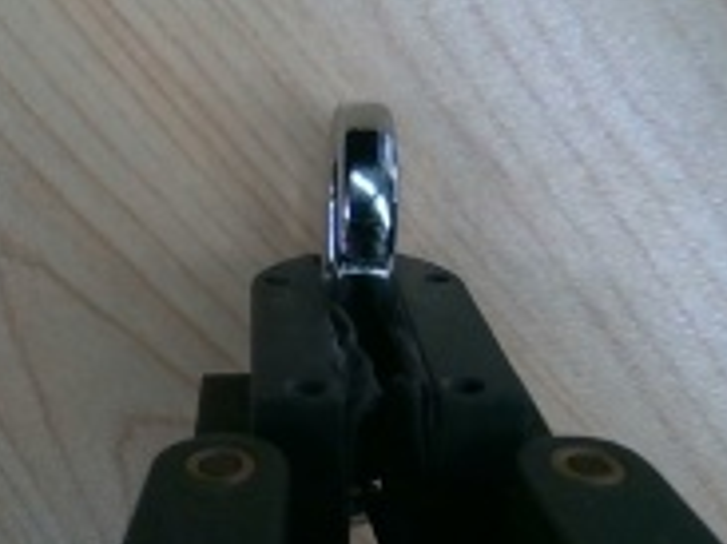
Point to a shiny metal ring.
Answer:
[359,184]

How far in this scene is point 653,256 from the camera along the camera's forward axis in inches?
4.54

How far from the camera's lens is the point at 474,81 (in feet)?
0.36

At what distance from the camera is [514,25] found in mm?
110

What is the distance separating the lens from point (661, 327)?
11.6cm

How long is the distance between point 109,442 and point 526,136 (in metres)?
0.07

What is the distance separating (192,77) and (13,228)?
1.19 inches

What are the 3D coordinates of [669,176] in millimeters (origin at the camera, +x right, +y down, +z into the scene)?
(38, -12, 114)

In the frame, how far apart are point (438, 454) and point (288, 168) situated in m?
0.05

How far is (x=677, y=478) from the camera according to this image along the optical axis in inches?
4.71

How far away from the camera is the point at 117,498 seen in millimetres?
113

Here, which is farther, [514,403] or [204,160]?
[204,160]

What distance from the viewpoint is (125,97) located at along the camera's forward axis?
107 mm

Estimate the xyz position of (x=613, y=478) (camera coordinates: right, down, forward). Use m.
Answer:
(0.020, 0.017, 0.071)

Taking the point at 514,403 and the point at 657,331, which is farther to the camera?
the point at 657,331

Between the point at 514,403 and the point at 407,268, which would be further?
the point at 407,268

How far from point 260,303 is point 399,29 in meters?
0.04

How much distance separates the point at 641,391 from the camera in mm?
117
